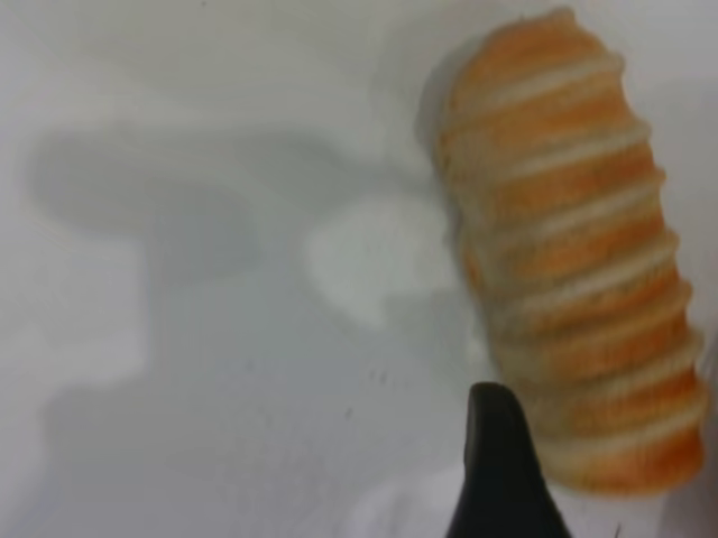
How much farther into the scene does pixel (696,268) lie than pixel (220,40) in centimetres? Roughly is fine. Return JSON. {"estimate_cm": 5}
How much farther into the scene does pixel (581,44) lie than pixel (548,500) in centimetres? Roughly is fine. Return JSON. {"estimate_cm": 11}
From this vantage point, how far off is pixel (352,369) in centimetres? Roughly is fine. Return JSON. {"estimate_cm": 22}
